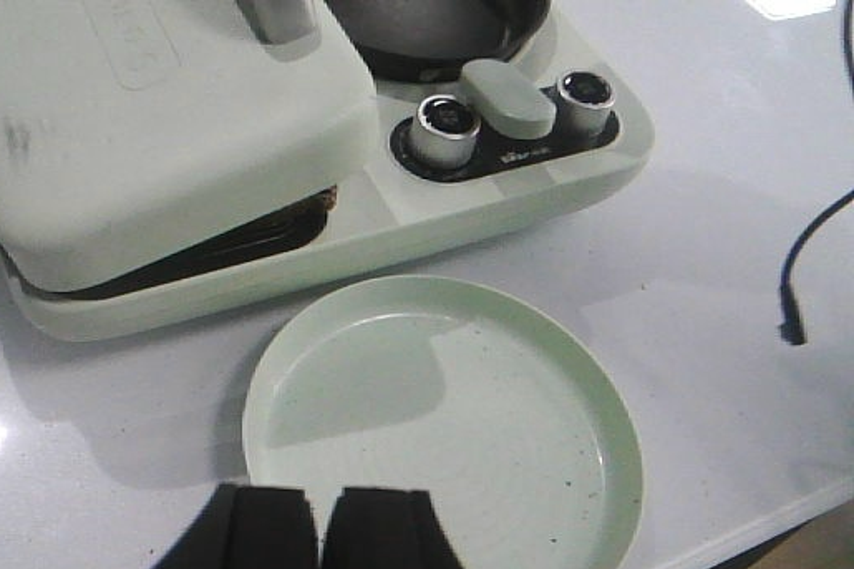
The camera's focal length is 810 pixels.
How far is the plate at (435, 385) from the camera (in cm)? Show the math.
Physical size ≈ 18.5 cm
Edges: (277, 336), (633, 531)
Size in the image = √((633 − 277)² + (531 − 336)²) = 406 px
Depth = focal length × physical size / size in the image = 810 × 18.5 / 406 = 36.9 cm
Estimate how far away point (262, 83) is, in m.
0.329
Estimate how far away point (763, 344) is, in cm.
45.0
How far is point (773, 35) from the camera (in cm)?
62.0
